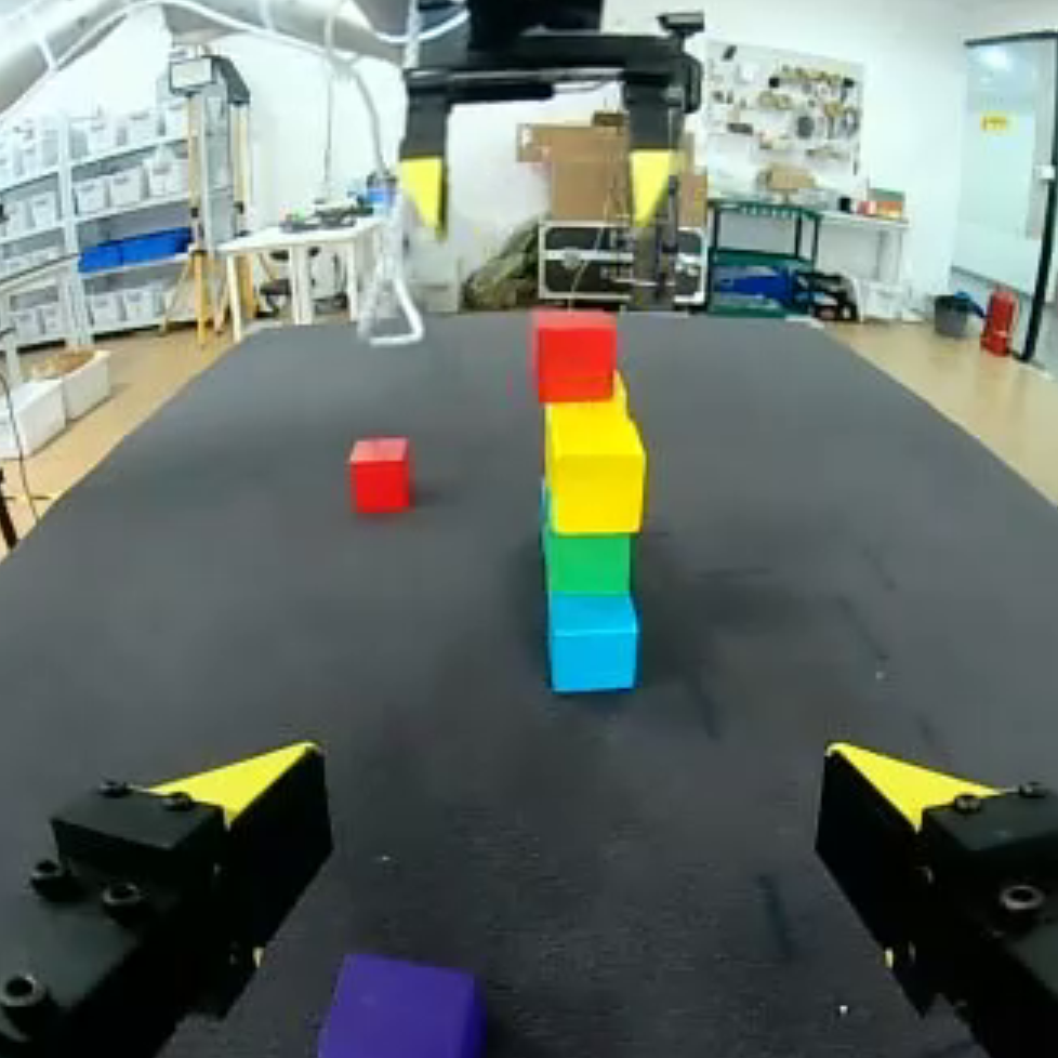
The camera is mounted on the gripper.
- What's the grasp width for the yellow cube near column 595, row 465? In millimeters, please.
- ~31 mm
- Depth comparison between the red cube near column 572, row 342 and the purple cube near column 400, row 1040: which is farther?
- the red cube
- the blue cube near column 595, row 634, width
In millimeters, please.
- ~31 mm
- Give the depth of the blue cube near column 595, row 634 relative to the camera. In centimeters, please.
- ~23.7 cm
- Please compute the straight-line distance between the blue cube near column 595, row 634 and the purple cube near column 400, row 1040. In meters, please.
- ~0.152 m
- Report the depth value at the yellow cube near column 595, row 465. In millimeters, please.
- ~221 mm
